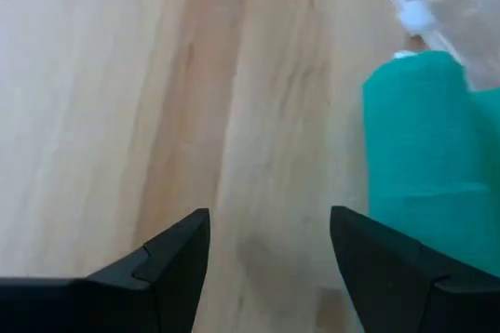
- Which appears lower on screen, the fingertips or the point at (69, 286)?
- the point at (69, 286)
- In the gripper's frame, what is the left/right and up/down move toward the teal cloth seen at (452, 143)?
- 0.066m right, then 0.027m up
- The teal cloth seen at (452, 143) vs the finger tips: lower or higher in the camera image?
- higher
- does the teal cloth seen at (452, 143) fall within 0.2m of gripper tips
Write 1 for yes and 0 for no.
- 1
